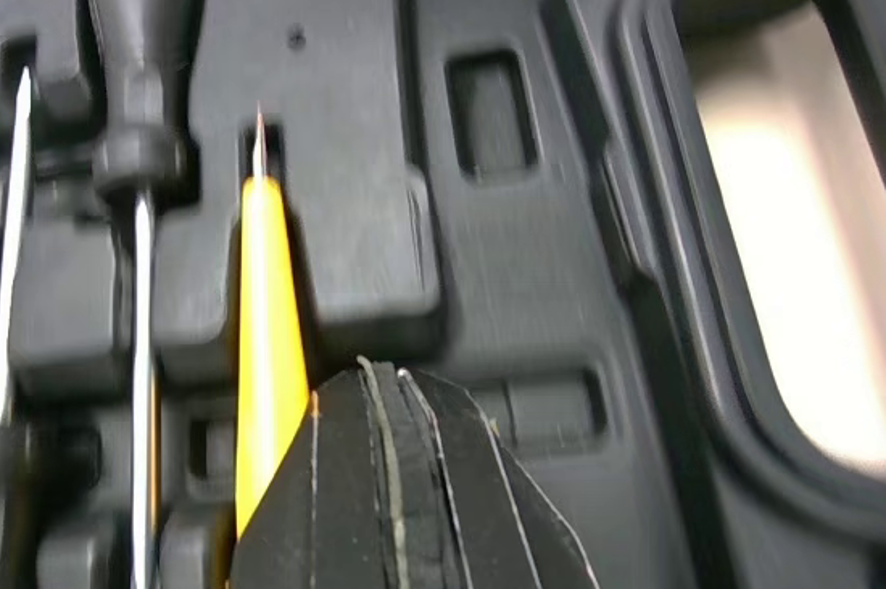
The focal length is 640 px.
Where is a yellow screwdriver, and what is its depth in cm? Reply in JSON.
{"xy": [269, 329], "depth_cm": 10.0}
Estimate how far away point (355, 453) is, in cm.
7.0
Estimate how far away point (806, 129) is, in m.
0.12
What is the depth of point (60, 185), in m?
0.13
